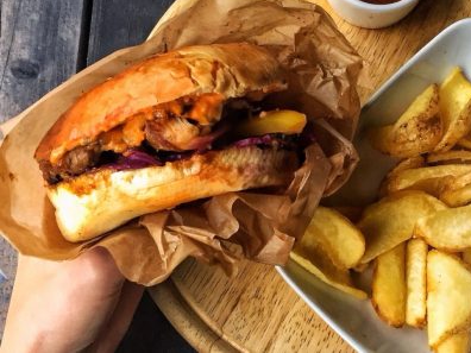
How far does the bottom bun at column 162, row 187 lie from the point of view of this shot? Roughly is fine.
505 mm
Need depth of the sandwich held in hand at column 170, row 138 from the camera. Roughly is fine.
500 mm
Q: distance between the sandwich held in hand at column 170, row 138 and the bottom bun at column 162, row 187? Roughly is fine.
23 mm
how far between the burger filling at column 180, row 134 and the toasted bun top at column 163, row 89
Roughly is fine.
21 mm
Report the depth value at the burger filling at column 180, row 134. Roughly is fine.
499 mm
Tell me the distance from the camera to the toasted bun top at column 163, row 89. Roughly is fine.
497 mm
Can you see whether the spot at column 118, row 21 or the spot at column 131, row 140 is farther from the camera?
the spot at column 118, row 21
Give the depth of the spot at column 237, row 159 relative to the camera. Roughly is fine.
510 mm
